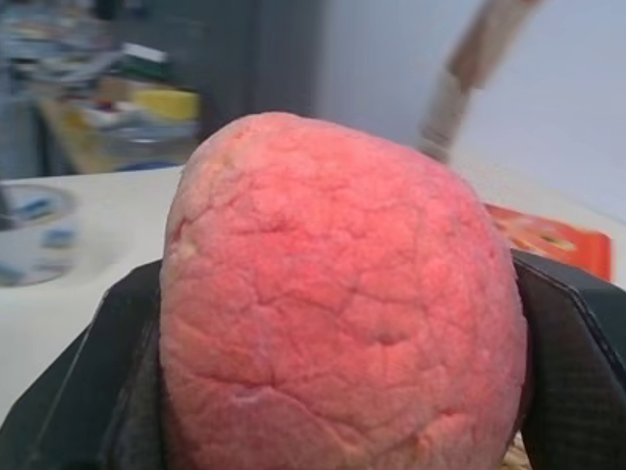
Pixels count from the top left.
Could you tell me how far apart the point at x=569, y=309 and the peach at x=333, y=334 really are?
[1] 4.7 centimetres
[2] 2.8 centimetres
[2] 2.8 centimetres
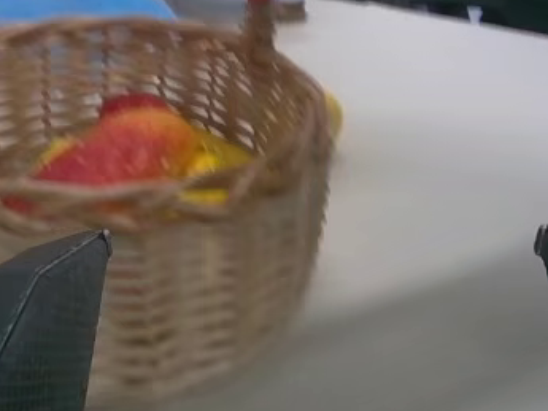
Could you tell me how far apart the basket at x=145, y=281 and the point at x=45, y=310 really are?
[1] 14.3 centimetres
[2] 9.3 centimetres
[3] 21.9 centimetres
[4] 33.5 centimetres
[1] 14.3 centimetres
